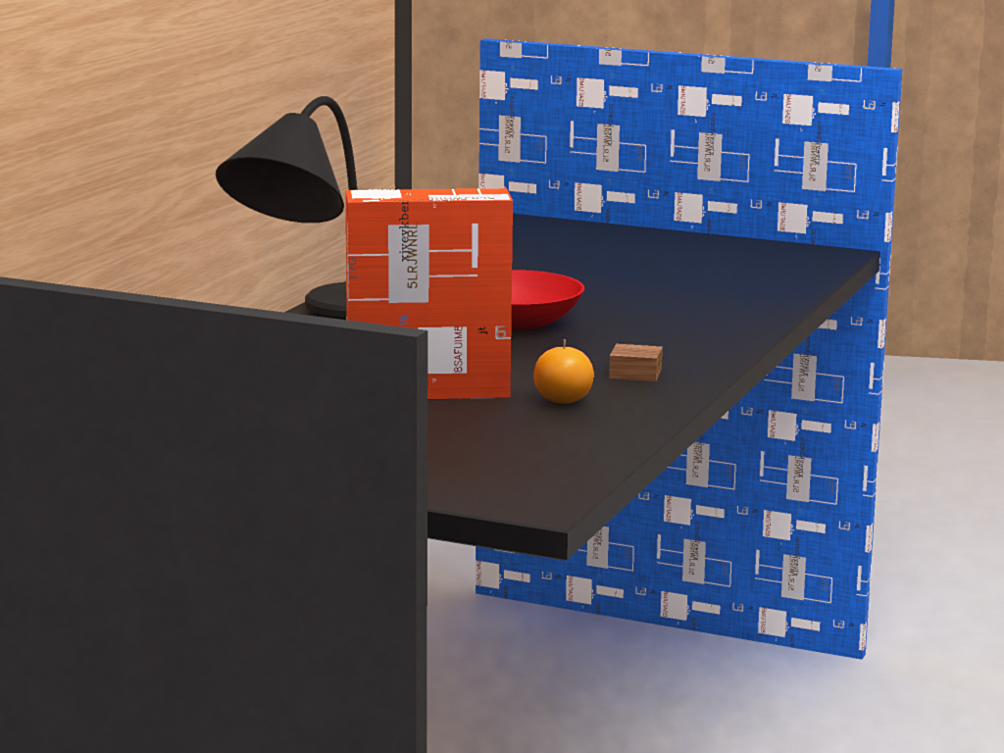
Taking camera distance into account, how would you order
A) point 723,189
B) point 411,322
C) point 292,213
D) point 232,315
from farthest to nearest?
point 723,189
point 292,213
point 411,322
point 232,315

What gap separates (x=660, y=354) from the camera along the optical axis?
8.316ft

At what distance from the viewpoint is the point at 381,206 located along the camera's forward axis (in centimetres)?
236.9

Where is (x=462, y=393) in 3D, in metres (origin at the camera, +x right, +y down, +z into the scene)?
(-0.043, 0.018, 2.438)

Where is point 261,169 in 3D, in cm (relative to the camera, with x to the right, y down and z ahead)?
(-27.5, -23.7, 258.6)

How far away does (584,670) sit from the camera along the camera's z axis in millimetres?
3242

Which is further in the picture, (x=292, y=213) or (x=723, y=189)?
(x=723, y=189)

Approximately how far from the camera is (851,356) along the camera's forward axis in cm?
317.3

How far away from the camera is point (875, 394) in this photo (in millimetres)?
3175

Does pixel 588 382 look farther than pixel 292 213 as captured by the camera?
No

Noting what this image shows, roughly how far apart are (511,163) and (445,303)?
92.3 centimetres

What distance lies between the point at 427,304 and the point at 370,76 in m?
0.951

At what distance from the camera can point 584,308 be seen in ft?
9.212

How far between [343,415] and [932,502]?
240.0 cm

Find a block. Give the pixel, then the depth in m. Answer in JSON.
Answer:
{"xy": [635, 362], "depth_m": 2.510}

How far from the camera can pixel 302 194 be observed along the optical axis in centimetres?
259.7

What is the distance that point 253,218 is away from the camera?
3004 millimetres

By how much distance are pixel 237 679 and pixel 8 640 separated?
0.716 ft
